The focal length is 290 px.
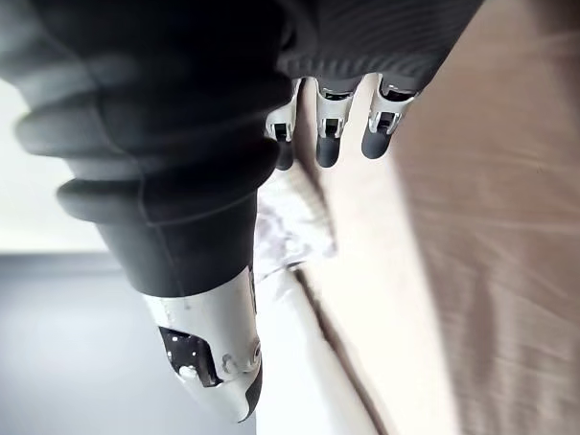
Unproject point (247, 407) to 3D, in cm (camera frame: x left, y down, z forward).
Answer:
(1.3, 5.9, 8.7)

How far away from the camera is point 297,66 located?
79 mm

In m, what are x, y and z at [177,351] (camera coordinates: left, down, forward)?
(0.029, 0.035, 0.073)

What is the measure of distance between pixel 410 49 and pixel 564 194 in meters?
0.208

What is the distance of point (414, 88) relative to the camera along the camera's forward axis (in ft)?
0.401

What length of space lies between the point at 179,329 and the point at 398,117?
144mm

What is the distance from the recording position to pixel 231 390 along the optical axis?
0.081 metres

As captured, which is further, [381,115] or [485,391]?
[485,391]

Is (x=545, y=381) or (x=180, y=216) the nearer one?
(x=180, y=216)

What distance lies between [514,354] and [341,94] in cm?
23.8

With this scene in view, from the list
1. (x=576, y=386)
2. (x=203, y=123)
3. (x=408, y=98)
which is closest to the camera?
(x=203, y=123)

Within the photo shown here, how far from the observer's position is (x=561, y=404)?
0.205 metres

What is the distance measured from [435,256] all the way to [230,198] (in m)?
0.259

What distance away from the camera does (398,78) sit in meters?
0.115

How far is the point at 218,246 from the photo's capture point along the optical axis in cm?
6.5

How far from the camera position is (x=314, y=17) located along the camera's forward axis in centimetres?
6.3

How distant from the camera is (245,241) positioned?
7.3 centimetres

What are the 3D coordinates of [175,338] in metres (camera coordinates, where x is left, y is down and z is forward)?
(0.029, 0.031, 0.072)

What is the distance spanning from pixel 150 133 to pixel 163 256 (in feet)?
0.084

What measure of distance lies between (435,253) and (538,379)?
0.387ft

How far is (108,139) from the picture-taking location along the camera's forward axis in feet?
0.161

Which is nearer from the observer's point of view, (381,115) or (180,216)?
(180,216)

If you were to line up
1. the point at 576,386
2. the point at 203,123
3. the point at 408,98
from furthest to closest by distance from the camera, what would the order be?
the point at 576,386, the point at 408,98, the point at 203,123
